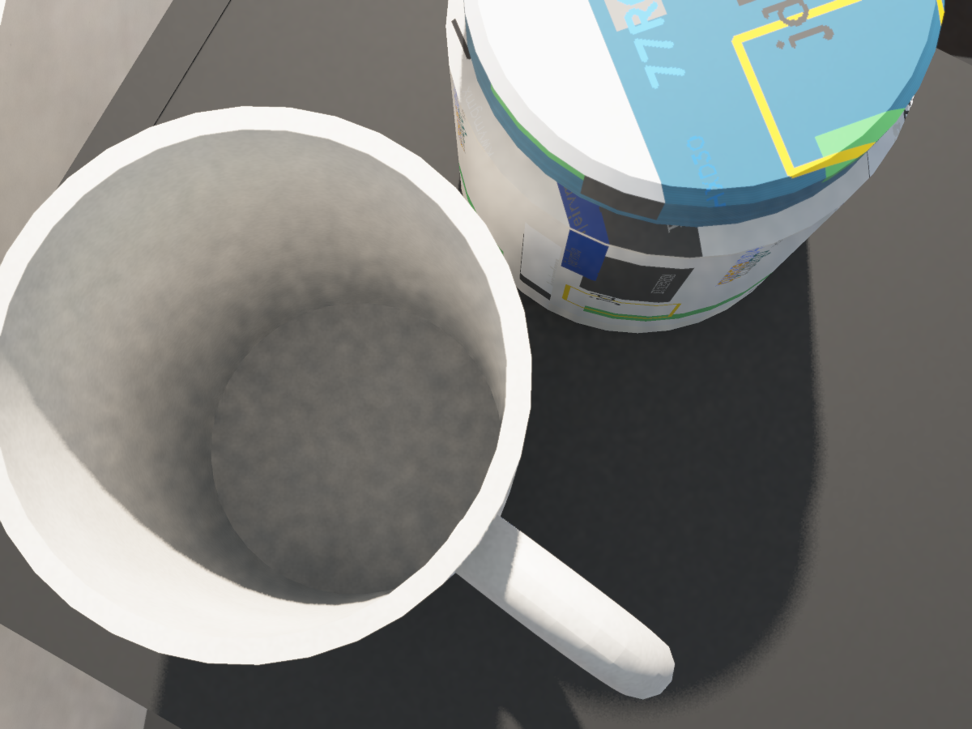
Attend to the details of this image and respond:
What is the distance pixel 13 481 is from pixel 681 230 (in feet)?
0.338

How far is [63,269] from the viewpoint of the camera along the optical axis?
0.155m

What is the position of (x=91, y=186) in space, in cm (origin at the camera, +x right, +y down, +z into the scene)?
(-5.0, -2.2, 14.7)

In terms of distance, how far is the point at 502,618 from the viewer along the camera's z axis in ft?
0.822

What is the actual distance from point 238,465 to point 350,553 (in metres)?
0.031

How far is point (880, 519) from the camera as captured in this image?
0.830 ft

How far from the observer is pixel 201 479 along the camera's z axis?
240 millimetres

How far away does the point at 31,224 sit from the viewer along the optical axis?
0.146 metres

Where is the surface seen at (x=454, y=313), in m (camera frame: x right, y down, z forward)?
(-0.006, -0.010, 0.220)

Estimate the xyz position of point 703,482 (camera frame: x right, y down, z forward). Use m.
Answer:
(0.047, 0.026, 0.254)

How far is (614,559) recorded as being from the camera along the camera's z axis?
0.827ft

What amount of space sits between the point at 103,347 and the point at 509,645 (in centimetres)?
11.4

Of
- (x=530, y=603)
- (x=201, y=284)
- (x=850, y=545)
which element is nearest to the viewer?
(x=530, y=603)

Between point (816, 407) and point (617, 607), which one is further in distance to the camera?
point (816, 407)

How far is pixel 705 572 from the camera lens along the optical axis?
252mm

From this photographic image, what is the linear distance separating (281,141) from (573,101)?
0.142 ft

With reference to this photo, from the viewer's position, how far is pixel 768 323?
0.259 meters

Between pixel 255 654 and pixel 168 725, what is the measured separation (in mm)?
846

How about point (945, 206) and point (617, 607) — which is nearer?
point (617, 607)

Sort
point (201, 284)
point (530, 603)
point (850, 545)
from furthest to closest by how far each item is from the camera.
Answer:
1. point (850, 545)
2. point (201, 284)
3. point (530, 603)

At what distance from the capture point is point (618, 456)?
255 mm
